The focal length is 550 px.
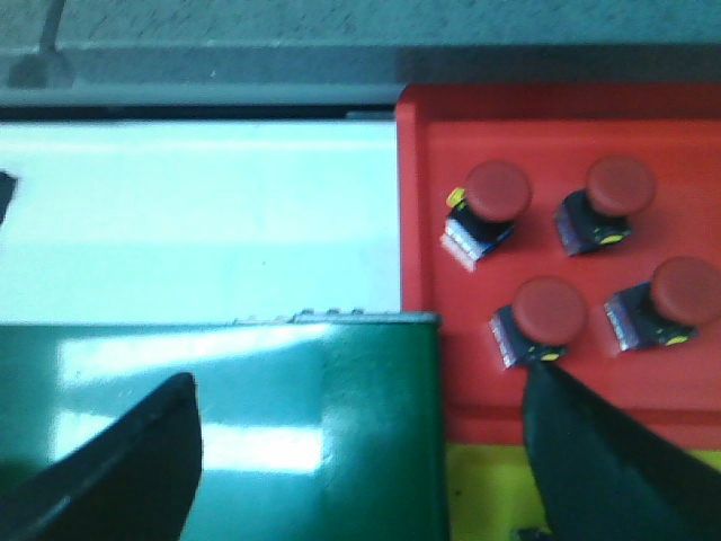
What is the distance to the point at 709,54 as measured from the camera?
33.5 centimetres

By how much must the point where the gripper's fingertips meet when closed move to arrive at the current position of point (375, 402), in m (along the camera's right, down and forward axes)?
(0.007, 0.043, 0.170)

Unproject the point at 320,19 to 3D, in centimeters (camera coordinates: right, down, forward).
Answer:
(-2.2, -14.5, 34.1)

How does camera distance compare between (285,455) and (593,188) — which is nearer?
(285,455)

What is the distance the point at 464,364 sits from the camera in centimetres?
35.6

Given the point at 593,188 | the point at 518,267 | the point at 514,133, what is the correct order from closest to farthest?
the point at 593,188 → the point at 518,267 → the point at 514,133

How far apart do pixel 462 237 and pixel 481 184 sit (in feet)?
0.18

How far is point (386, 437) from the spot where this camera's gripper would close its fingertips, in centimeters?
17.5

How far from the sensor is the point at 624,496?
0.247ft

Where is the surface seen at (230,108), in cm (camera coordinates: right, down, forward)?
(-9.7, -11.4, 42.7)

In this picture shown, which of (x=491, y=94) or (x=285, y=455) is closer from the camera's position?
(x=285, y=455)

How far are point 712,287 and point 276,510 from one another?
0.815ft

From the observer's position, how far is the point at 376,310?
0.37 m

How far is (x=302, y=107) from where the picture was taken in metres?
0.42

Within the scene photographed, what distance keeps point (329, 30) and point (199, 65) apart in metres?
0.09

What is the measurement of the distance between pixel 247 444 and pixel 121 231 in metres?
0.20

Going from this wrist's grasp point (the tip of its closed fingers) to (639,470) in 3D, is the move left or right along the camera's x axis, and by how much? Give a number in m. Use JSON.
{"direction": "right", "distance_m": 0.034}

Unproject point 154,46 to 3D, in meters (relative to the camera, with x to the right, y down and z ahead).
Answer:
(-0.123, -0.128, 0.339)

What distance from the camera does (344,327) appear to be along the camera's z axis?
0.982 ft

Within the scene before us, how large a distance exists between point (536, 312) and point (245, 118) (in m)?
0.27

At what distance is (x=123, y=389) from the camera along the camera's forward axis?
0.29 m

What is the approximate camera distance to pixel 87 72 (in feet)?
1.19

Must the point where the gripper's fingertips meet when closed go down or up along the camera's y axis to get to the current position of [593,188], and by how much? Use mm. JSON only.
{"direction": "up", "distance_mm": 71}

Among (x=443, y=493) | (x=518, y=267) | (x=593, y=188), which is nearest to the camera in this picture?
(x=443, y=493)

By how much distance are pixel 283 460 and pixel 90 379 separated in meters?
0.11

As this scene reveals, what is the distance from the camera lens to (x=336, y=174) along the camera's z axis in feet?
1.35

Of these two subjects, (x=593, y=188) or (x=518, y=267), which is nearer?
(x=593, y=188)
